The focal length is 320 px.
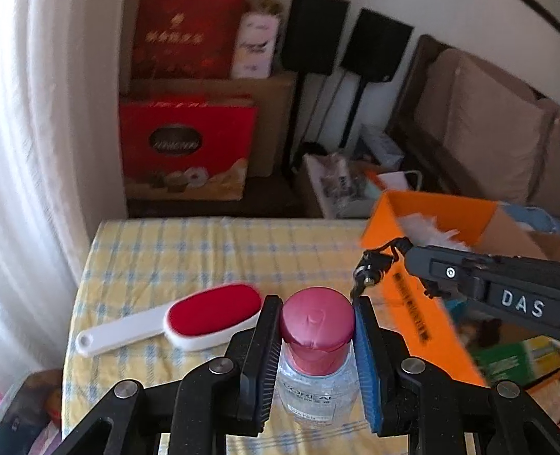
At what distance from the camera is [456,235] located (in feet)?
1.524

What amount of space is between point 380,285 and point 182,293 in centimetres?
24.0

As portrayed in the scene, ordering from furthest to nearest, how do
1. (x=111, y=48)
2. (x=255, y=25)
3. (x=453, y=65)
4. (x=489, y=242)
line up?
(x=453, y=65) > (x=255, y=25) > (x=489, y=242) > (x=111, y=48)

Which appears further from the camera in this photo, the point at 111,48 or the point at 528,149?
the point at 528,149

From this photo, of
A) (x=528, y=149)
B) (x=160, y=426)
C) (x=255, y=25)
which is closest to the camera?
(x=160, y=426)

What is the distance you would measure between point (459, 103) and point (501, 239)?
2.225ft

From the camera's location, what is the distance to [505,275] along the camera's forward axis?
0.093m

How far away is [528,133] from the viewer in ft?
3.086

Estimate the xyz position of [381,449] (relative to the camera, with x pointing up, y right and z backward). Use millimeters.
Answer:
(-206, 87, -229)

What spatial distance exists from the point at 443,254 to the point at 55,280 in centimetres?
50.7

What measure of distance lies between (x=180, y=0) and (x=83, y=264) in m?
0.515

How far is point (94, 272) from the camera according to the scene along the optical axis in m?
0.327

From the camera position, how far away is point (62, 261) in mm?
390

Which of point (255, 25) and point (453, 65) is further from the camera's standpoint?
point (453, 65)

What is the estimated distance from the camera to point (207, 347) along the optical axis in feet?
0.923

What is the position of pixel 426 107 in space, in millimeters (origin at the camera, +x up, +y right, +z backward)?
(447, 528, -1020)

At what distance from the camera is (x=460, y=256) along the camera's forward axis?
0.516 feet

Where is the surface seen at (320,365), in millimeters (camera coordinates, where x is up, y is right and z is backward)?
(-52, 14, -111)

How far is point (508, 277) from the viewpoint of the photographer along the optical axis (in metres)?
0.092

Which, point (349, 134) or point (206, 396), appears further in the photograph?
point (349, 134)

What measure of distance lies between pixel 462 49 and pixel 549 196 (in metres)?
0.816

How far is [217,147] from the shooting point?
2.141ft

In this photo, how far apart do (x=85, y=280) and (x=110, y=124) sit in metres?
0.271
